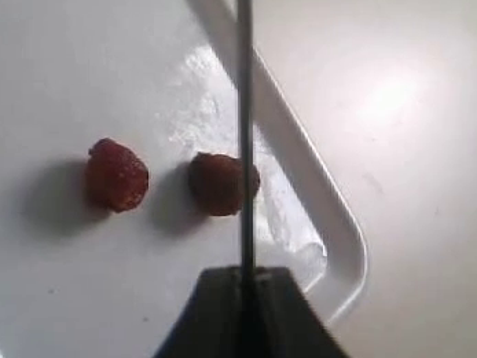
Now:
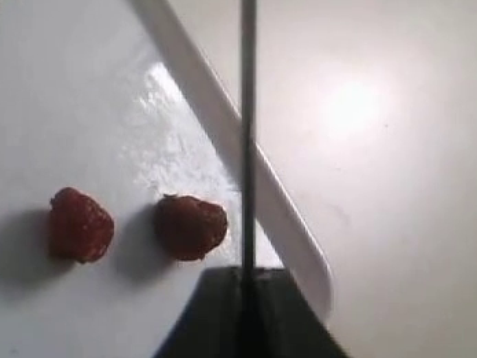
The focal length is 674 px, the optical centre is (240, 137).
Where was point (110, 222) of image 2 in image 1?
[146, 173]
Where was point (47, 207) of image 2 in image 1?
[86, 156]
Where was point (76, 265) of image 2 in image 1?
[111, 213]
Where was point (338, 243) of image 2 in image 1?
[371, 211]
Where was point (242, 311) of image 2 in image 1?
on the gripper
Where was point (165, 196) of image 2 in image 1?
[200, 154]
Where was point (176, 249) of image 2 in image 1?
[209, 205]
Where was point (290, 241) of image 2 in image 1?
[323, 206]
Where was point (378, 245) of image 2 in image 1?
[411, 216]
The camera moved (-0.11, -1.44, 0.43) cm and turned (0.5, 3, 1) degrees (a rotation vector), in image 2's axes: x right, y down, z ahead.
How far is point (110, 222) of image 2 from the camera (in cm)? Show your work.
Same point in image 1: (146, 173)
Lens distortion: small
With the camera's turn undone = (146, 173) rotated by (-0.5, -3, -1) degrees = (110, 181)
Parallax in y = 181 - 222 = -41 px
Pixels from centre = 181 - 137 = 44 px
Depth = (focal length · move down - pixels from centre · move ahead) / parallax = (674 · (-1.44) - 44 · 0.43) / (-41) = (-970.56 - 18.92) / (-41) = -989.48 / (-41) = 24.1 cm
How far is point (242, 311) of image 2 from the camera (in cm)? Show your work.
Same point in image 1: it moves with the camera, so can't triangulate
Depth ≈ 9.9 cm
